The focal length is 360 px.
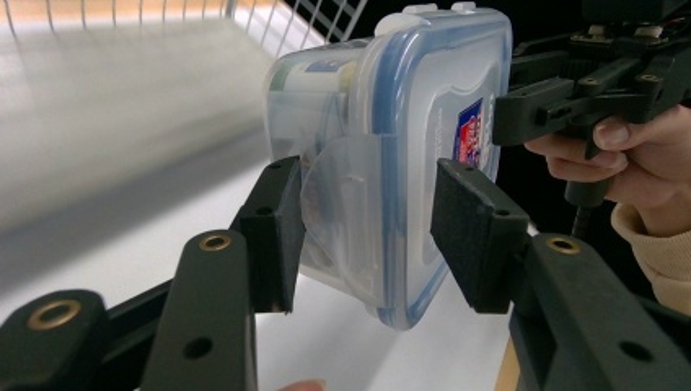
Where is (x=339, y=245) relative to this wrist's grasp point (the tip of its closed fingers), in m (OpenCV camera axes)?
(-0.007, 0.023, 0.022)

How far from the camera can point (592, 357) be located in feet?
0.161

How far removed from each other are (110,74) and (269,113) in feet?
0.789

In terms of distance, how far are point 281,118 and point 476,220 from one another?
78mm

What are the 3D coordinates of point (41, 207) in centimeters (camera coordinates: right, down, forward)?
(-18.6, 0.7, 21.5)

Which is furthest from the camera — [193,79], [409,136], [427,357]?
[193,79]

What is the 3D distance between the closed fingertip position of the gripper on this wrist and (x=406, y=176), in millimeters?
14

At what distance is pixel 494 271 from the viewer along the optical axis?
0.275 feet

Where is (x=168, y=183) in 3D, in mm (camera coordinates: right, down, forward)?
(-135, -10, 269)

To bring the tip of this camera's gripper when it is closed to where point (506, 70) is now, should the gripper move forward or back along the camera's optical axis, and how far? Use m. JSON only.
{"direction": "forward", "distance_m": 0.074}

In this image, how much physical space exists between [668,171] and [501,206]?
21.8 cm

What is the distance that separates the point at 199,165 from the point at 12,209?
11.9 cm

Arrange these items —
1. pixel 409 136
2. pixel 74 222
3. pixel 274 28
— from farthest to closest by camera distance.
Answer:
pixel 274 28 → pixel 74 222 → pixel 409 136

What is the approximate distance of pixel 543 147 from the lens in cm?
22.8

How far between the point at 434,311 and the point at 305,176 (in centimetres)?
23.1

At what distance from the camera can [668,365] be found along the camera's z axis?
0.047 metres

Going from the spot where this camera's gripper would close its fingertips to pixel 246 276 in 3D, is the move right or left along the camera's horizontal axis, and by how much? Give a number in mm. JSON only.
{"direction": "left", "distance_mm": 23}

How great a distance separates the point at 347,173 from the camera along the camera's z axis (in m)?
0.112

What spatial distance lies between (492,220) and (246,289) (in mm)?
54

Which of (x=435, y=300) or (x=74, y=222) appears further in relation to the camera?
(x=435, y=300)

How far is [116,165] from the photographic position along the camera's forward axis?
0.824ft

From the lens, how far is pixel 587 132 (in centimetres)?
19.9

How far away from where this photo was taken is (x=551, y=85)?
177mm

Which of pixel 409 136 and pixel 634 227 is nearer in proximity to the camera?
pixel 409 136

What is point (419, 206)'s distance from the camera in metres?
0.124

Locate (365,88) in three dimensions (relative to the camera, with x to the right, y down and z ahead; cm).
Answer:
(0.6, -3.0, 9.8)

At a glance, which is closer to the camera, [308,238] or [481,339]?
[308,238]
